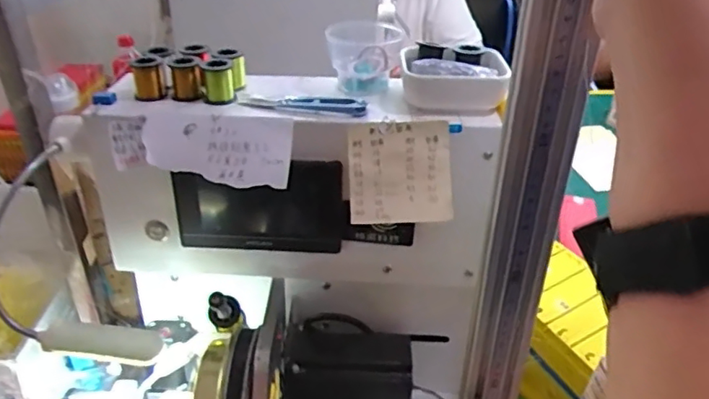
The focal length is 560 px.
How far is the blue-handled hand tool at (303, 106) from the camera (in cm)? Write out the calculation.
Edge pixels: (239, 100), (366, 110)
Physical size parallel to the image plane ≈ 10.2 cm
Size in pixels = √((366 − 239)² + (110 − 100)²) = 127 px
Depth = focal length × physical size ÷ size in pixels = 560 × 10.2 ÷ 127 = 45.0 cm
